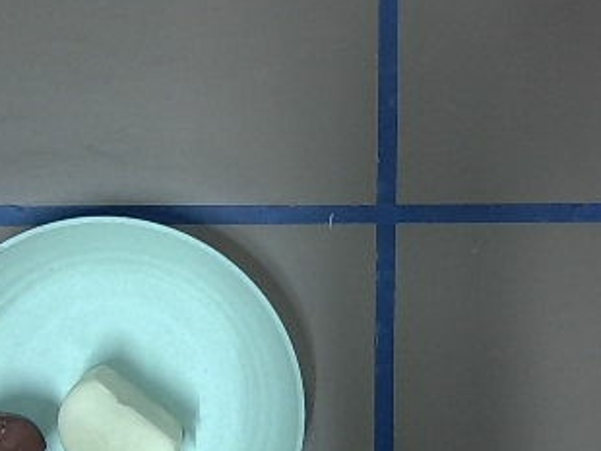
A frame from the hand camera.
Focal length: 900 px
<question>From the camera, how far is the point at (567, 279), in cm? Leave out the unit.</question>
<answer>47.8</answer>
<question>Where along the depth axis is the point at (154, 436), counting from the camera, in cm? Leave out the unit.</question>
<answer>43.6</answer>
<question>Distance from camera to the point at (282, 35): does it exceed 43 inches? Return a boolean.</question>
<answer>False</answer>
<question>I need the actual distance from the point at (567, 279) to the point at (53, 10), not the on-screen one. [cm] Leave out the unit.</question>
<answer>30.2</answer>
